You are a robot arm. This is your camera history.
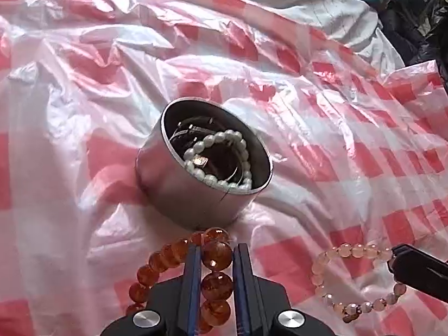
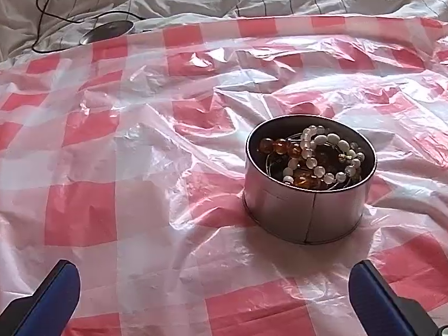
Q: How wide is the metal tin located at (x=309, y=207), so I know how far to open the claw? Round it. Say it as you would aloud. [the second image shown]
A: three inches
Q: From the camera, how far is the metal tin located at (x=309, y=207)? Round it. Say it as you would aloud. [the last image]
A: eight inches
